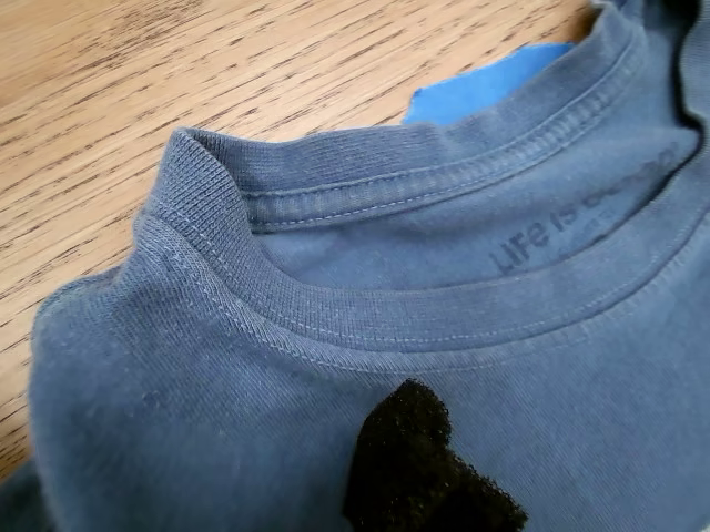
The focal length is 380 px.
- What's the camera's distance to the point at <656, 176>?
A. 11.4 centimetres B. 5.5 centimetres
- A
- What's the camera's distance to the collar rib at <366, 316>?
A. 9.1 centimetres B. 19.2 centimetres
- A
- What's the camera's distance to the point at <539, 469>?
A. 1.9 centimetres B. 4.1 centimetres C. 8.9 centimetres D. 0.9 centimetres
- C
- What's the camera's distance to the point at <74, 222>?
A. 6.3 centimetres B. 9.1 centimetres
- B
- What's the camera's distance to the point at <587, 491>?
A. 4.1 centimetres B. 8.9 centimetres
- B
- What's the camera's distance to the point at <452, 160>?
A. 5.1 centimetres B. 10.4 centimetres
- B
